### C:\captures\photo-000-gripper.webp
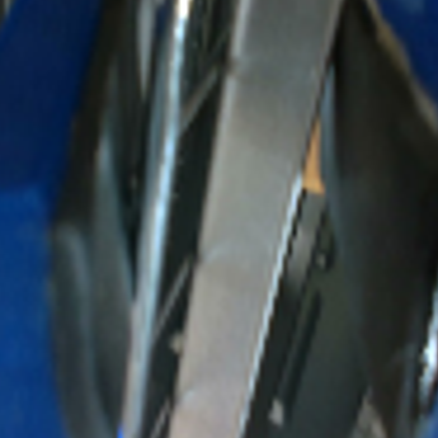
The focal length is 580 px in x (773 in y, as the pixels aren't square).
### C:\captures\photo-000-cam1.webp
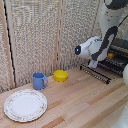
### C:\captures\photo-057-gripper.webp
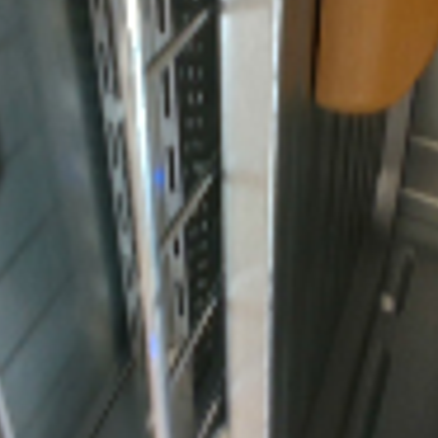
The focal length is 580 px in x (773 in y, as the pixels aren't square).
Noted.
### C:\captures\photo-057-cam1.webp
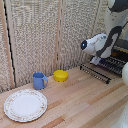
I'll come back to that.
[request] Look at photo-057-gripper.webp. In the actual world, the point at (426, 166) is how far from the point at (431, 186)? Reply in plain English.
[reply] Measured in 3D, the distance from the point at (426, 166) to the point at (431, 186) is 0.3 in.
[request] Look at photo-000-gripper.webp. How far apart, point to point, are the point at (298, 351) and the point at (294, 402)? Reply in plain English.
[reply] Going straight from the point at (298, 351) to the point at (294, 402) covers 0.7 in.
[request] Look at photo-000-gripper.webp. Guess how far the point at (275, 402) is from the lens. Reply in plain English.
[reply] Seen from the camera, the point at (275, 402) lies at a depth of 10.4 in.
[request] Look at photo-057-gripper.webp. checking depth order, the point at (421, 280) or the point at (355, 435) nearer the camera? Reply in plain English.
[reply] Comparing the point at (421, 280) and the point at (355, 435), the smaller distance from the camera belongs to the point at (355, 435).
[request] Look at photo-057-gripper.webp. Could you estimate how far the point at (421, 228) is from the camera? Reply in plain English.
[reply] The camera sees the point at (421, 228) at a depth of 11.9 in.
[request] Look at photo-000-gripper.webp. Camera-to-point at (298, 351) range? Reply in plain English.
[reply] The camera sees the point at (298, 351) at a depth of 10.8 in.
